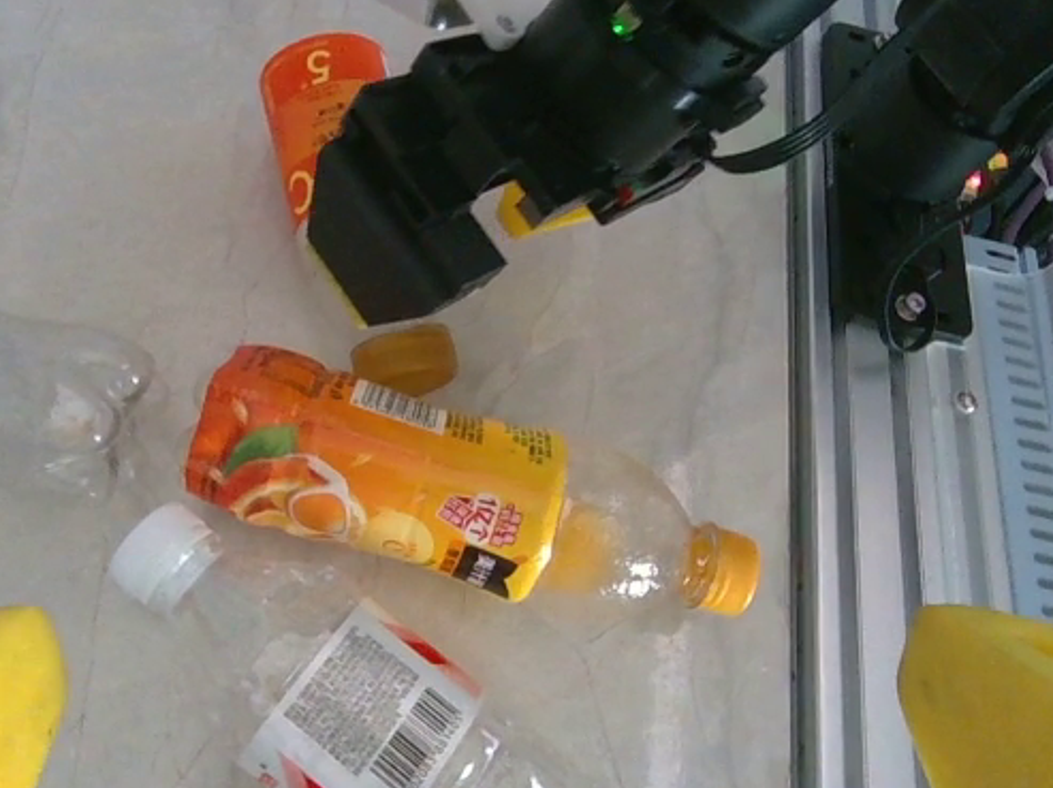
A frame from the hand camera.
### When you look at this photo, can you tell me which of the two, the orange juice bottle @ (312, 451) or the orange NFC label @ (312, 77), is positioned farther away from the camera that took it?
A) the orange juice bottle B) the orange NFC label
B) the orange NFC label

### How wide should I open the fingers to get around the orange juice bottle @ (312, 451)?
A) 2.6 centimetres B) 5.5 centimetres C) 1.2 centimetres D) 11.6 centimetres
B) 5.5 centimetres

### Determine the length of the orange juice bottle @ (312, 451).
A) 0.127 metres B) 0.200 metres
B) 0.200 metres

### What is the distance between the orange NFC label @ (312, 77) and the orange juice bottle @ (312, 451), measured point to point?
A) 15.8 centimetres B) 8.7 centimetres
A) 15.8 centimetres

